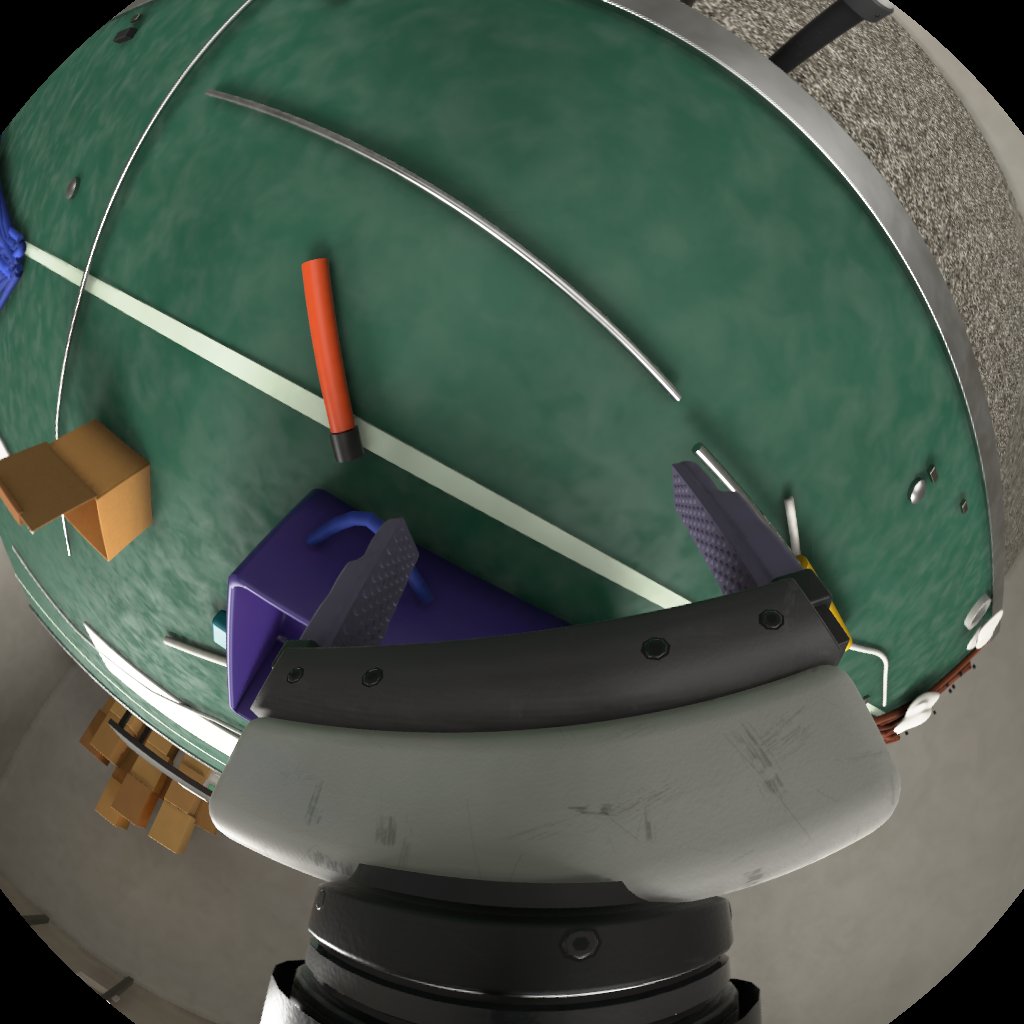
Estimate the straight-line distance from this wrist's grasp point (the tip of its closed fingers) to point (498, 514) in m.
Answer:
0.158

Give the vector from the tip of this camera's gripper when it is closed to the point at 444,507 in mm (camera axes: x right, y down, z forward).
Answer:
(-66, -4, 160)

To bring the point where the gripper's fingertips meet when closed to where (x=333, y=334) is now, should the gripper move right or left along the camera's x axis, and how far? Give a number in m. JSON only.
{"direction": "left", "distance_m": 0.136}

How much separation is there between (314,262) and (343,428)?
0.126m

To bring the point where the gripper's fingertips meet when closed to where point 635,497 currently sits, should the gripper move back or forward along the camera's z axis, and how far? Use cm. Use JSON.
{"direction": "forward", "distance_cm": 14.6}

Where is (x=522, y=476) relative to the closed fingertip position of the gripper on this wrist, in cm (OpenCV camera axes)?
(-0.2, -2.7, 14.3)

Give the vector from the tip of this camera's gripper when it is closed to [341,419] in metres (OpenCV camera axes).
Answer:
(-0.135, -0.068, 0.104)

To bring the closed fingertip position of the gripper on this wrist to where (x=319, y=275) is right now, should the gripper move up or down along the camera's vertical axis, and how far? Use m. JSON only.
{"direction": "up", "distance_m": 0.163}

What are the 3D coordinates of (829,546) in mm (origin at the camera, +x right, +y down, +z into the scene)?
(341, 37, 311)

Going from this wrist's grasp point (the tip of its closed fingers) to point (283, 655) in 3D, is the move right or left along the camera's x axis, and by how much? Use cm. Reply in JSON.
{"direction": "left", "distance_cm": 6.3}

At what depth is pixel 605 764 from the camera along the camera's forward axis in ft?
0.131

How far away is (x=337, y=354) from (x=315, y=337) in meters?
0.021

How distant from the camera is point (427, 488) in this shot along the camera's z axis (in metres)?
0.304

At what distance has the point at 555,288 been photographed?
8.83 inches

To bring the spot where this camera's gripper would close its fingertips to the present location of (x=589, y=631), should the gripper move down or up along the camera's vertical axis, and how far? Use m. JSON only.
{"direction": "down", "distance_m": 0.020}

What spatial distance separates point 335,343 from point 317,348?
14 mm

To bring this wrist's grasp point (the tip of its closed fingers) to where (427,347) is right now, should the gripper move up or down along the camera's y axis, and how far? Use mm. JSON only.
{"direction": "up", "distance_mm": 116}

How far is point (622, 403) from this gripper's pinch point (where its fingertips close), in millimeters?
151

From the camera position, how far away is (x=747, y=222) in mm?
182

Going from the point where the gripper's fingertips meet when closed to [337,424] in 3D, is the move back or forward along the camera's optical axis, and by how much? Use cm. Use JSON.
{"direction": "forward", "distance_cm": 10.5}
